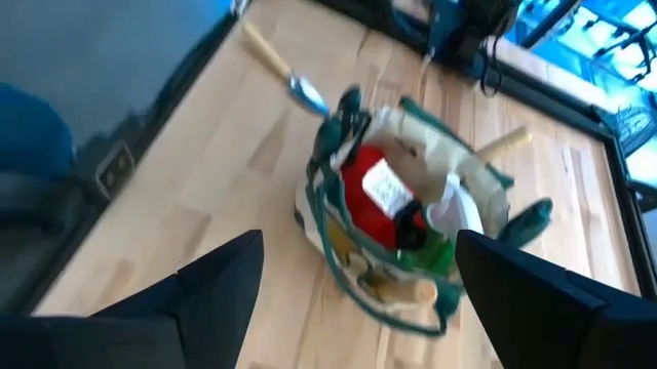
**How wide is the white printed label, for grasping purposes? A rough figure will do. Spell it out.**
three centimetres

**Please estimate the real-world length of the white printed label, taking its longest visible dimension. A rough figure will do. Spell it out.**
four centimetres

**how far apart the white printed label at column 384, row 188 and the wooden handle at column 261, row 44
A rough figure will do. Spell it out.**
thirty-three centimetres

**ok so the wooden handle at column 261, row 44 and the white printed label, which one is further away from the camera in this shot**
the wooden handle

